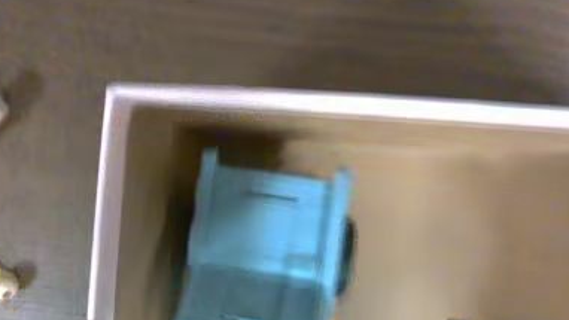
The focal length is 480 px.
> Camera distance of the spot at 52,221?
8.8 inches
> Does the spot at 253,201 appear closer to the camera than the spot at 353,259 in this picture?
yes
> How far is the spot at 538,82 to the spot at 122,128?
7.1 inches
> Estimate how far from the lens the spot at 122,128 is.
4.8 inches
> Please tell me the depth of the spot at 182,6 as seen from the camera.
8.9 inches
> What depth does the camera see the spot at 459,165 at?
8.3 inches
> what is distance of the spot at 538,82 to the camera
8.5 inches
